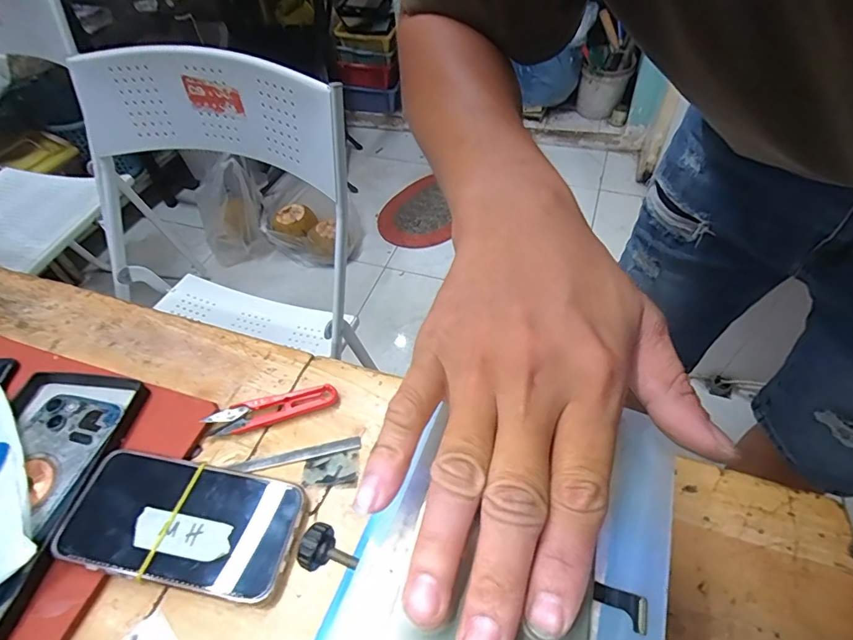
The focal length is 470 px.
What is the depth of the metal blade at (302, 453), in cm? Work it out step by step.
Endpoints: (231, 470), (361, 442)
Actual size ≈ 9.9 cm
Size in the image = √((361 - 231)² + (470 - 442)²) = 133 px
Distance from the camera = focal length × actual size / size in the image = 470 × 9.9 / 133 = 35.0 cm
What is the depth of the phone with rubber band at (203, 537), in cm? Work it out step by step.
Endpoints: (77, 500), (290, 548)
Actual size ≈ 14.5 cm
Size in the image = √((290 - 77)² + (548 - 500)²) = 218 px
Distance from the camera = focal length × actual size / size in the image = 470 × 14.5 / 218 = 31.3 cm
